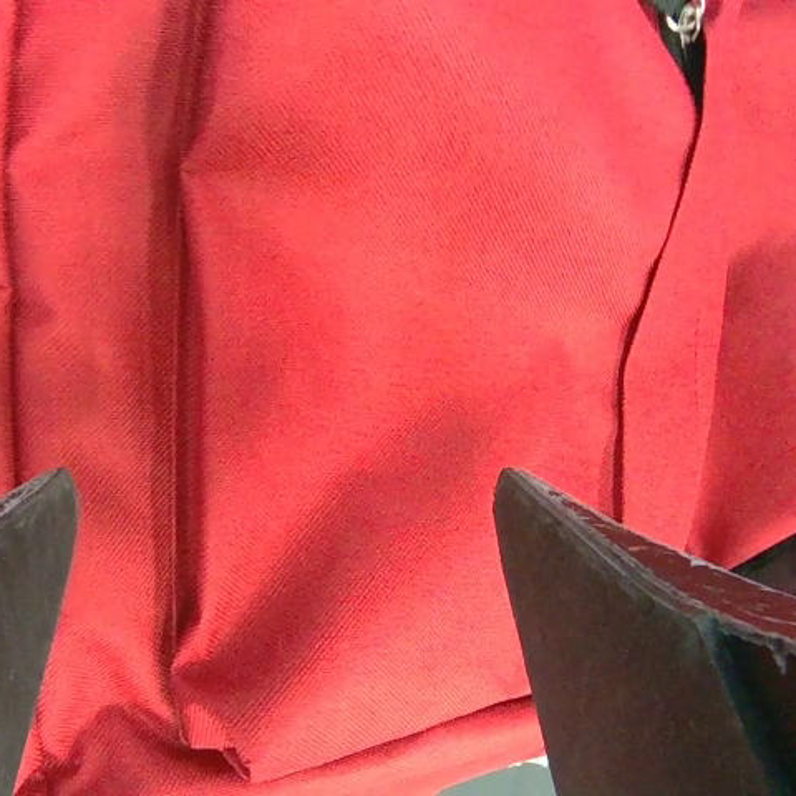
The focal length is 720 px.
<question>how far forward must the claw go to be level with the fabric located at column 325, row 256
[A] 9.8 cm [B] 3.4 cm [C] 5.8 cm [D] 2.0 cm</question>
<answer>C</answer>
